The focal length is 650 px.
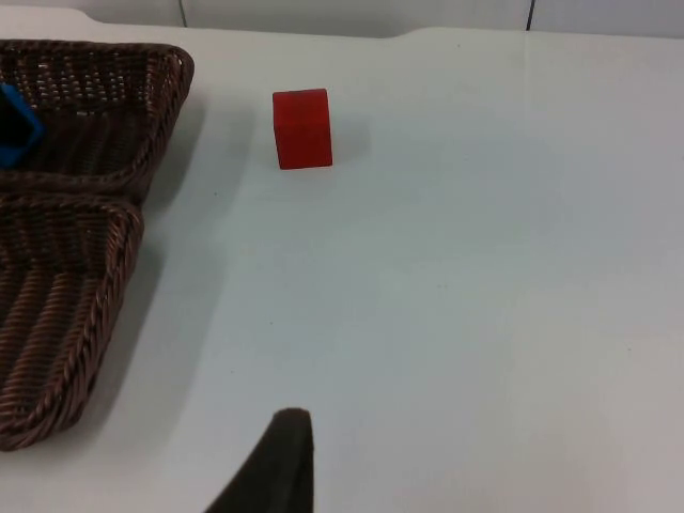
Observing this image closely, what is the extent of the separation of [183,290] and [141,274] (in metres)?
0.04

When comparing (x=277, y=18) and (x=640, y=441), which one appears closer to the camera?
(x=640, y=441)

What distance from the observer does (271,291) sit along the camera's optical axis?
0.49 m

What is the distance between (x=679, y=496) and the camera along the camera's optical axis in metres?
0.38

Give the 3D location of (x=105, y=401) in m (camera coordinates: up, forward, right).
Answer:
(-0.085, 0.439, -0.157)

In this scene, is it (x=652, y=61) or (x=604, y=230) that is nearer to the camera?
(x=604, y=230)

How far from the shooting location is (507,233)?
525 millimetres

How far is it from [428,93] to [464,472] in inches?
15.61

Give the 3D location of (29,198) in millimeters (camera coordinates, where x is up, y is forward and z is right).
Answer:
(56, 479, -226)

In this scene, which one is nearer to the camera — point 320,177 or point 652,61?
point 320,177

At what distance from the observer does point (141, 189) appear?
507 mm

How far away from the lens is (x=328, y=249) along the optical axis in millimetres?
521

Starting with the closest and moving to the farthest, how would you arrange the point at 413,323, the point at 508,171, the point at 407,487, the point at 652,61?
the point at 407,487 < the point at 413,323 < the point at 508,171 < the point at 652,61

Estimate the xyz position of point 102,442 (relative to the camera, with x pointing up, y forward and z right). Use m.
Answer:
(-0.107, 0.419, -0.152)

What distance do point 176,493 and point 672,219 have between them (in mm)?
427

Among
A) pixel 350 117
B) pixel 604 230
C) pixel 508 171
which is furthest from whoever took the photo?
pixel 350 117

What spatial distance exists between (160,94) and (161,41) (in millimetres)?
164

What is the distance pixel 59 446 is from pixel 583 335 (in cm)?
35.7

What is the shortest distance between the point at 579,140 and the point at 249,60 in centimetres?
35.0

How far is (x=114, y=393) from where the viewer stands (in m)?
0.44

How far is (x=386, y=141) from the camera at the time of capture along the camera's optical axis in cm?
60.7

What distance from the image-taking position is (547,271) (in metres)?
0.50

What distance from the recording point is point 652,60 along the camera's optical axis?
0.68 m
